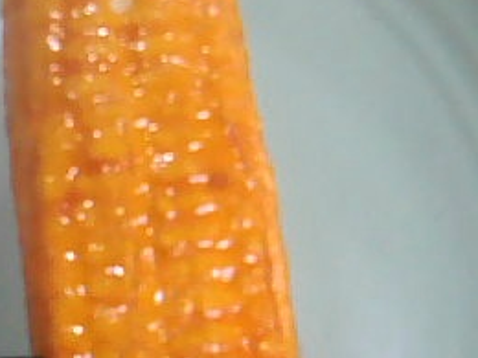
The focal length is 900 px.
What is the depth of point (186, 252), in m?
0.11
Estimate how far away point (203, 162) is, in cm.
11.2
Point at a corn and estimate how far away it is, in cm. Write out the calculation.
Location: (160, 316)
Endpoints: (28, 295), (284, 258)
Size in the image = √((284 - 28)² + (295 - 258)²) = 259 px
Real size ≈ 3.2 cm
Distance = focal length × real size / size in the image = 900 × 3.2 / 259 = 11.1 cm
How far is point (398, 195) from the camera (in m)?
0.17
